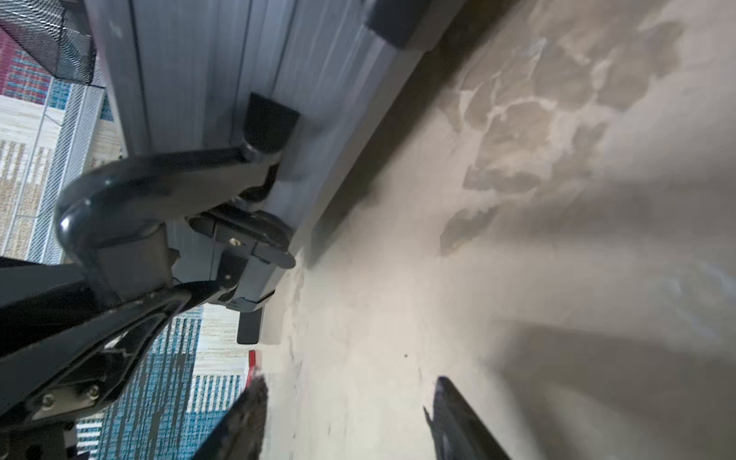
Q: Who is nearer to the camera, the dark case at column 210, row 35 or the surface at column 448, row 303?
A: dark case at column 210, row 35
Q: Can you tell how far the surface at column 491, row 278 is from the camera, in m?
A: 0.11
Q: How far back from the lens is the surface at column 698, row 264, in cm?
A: 7
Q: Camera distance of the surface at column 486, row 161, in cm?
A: 12
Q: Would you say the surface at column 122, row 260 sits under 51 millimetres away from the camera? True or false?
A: false
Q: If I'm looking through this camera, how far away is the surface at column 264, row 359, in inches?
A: 19
